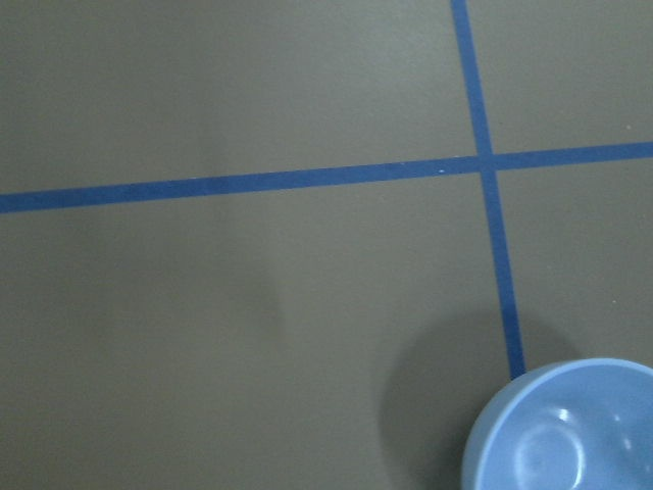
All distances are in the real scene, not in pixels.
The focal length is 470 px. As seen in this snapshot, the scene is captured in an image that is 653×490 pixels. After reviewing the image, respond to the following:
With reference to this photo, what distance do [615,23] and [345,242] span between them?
23.6 cm

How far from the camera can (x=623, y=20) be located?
1.034 ft

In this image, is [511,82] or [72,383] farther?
[511,82]

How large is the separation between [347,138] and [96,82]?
150 mm

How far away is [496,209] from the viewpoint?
296 mm

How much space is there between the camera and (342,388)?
0.909 feet

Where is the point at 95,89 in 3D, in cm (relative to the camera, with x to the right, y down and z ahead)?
(-13.4, -9.1, 27.4)

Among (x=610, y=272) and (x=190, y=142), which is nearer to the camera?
(x=190, y=142)

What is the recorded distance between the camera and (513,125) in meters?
0.301

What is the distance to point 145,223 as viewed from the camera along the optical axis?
0.889 ft

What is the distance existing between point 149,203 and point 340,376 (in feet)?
0.489

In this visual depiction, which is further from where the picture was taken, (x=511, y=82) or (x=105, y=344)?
(x=511, y=82)

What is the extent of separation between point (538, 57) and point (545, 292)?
0.498 feet

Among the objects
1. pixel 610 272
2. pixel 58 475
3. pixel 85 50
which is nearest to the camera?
pixel 58 475

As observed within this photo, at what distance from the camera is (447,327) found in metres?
0.287

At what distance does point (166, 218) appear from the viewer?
0.895ft

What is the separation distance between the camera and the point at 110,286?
0.266m

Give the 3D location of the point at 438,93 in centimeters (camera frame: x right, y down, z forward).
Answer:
(7.0, -9.6, 29.7)

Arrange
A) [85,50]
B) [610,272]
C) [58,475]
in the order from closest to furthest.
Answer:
[58,475]
[85,50]
[610,272]

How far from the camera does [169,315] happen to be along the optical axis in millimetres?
269

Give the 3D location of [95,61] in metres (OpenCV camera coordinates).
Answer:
(-0.135, -0.108, 0.275)

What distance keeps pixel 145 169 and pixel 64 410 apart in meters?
0.140

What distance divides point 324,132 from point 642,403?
23.8 centimetres
